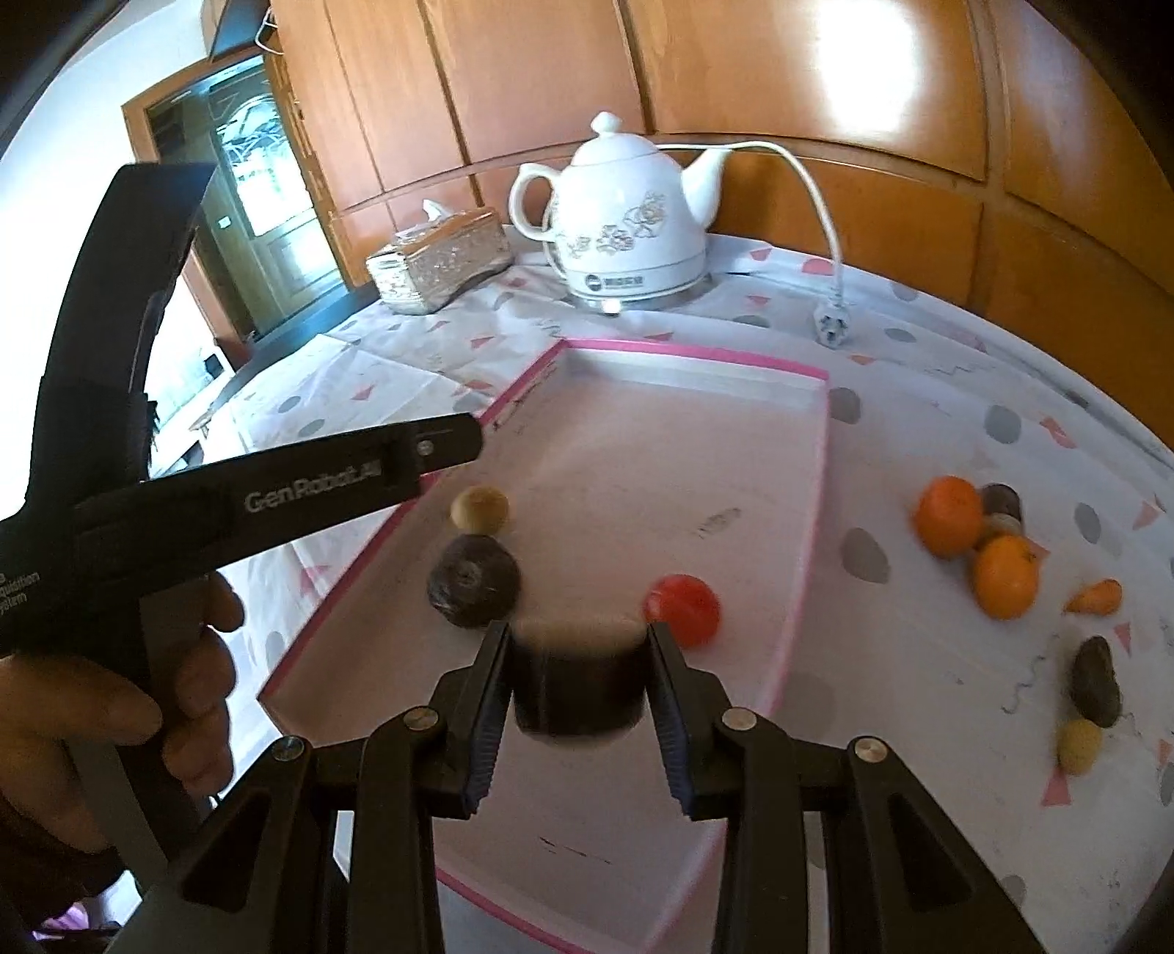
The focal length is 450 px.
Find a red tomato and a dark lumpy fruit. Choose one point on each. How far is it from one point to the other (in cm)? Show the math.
Red tomato: at (679, 601), depth ≈ 16.1 cm
Dark lumpy fruit: at (475, 581), depth ≈ 18.5 cm
Difference across the image ≈ 8.0 cm
Depth difference = 18.5 − 16.1 = 2.4 cm
Distance = √(difference across the image² + depth difference²) = √(8.0² + 2.4²) = 8.4 cm
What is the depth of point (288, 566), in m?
0.25
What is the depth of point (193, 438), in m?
1.51
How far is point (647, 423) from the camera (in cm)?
26.8
